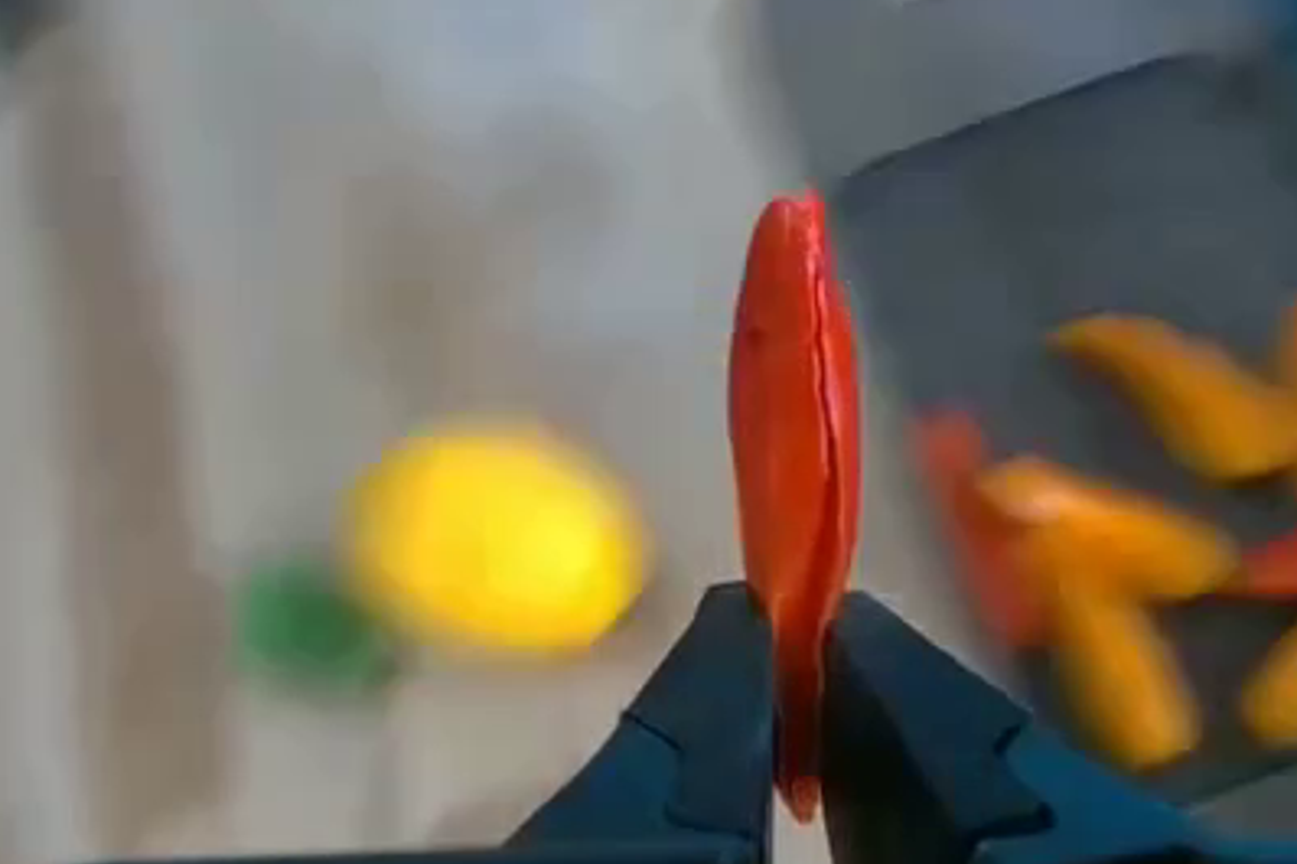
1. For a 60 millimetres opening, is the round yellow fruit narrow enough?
Yes
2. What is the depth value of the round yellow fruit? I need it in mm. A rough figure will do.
221 millimetres
